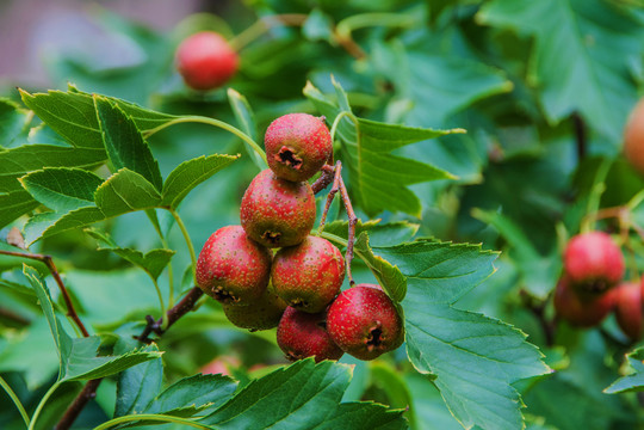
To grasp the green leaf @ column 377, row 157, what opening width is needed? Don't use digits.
five centimetres

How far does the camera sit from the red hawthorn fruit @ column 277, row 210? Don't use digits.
twenty-three centimetres

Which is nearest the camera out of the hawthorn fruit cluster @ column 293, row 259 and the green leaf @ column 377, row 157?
the hawthorn fruit cluster

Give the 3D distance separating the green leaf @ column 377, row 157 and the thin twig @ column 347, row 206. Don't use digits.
four centimetres

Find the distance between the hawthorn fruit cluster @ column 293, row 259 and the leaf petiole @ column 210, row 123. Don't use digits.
five centimetres

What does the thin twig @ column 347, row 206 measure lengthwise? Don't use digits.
three centimetres

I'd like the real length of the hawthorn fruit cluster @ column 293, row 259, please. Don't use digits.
five centimetres

